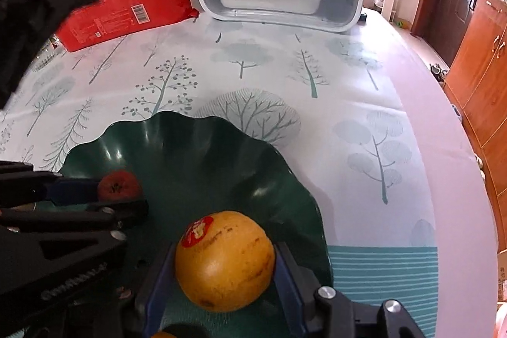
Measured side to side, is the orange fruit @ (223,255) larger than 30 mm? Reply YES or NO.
YES

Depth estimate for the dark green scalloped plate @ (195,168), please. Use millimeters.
173 mm

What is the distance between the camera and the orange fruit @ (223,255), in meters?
0.098 m

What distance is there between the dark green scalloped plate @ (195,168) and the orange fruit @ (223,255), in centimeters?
8.8 cm

